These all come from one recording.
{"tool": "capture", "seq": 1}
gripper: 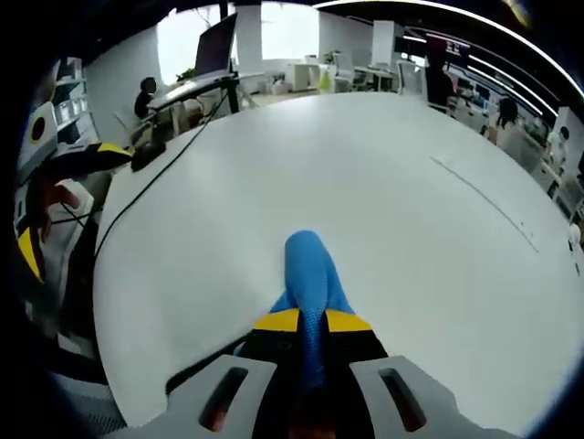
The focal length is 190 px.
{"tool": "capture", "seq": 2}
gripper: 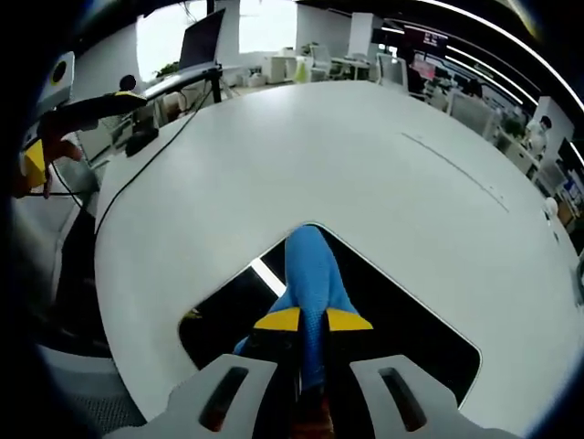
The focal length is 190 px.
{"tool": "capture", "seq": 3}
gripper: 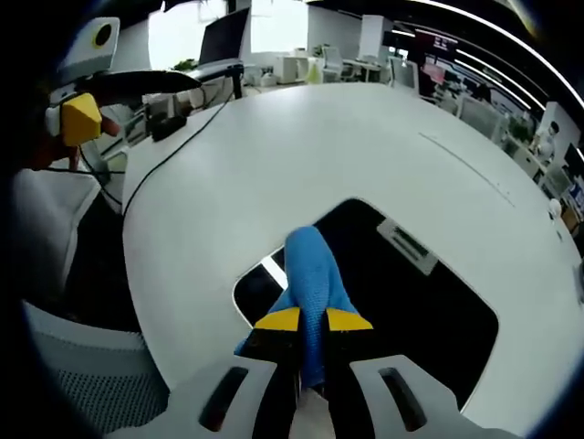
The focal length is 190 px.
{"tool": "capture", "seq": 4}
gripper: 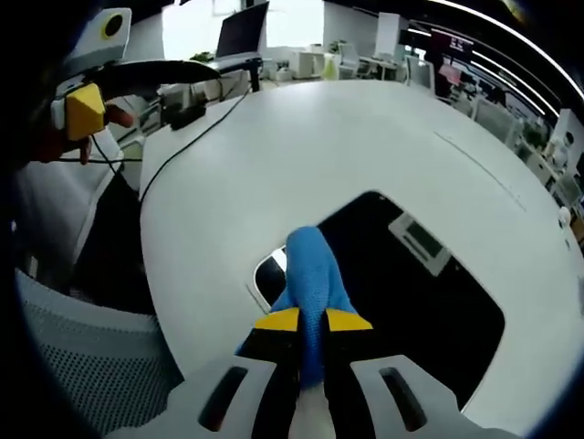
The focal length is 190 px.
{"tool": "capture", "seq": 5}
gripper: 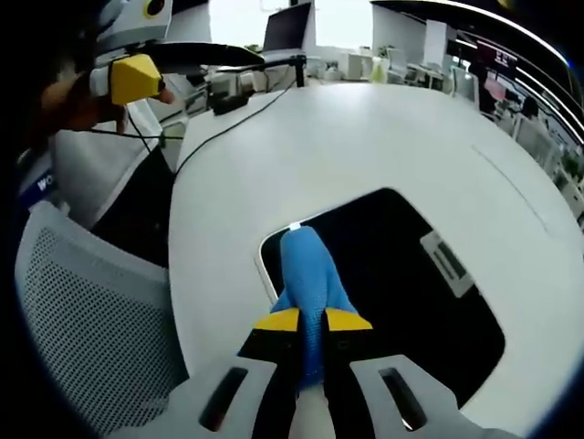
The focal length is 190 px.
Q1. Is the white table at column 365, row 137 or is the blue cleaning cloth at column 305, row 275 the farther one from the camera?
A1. The white table, by depth.

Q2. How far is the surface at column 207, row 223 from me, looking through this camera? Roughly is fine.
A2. 7 inches.

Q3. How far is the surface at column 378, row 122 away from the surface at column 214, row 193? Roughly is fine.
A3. They're about 12 inches apart.

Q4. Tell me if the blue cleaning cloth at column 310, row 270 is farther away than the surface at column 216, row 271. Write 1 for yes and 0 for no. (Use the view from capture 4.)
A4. 0

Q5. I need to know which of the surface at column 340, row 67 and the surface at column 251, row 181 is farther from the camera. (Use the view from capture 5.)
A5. The surface at column 340, row 67 is more distant.

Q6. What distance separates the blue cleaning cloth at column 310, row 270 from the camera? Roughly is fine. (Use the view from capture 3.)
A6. Roughly 5 inches.

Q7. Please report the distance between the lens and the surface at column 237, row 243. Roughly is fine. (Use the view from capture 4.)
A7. Roughly 7 inches.

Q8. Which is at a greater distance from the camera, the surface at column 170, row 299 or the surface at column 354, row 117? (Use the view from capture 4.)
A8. The surface at column 354, row 117.

